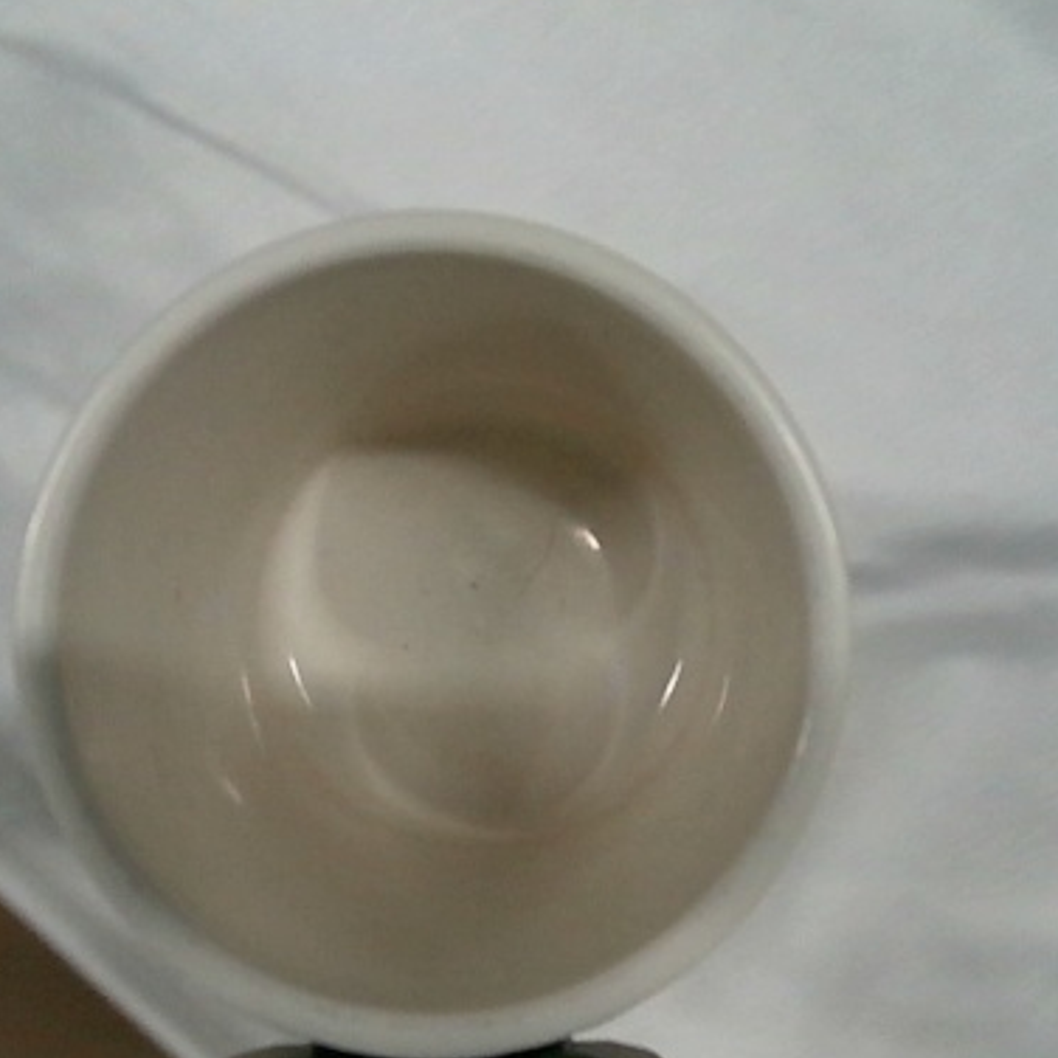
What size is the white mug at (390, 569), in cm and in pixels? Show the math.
Real size: about 10.4 cm
Endpoints: (199, 291), (671, 977)
Apparent size = sqrt((671 - 199)^2 + (977 - 291)^2) = 833 px
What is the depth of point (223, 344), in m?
0.14
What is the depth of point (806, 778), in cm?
16.0
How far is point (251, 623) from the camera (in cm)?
16.7
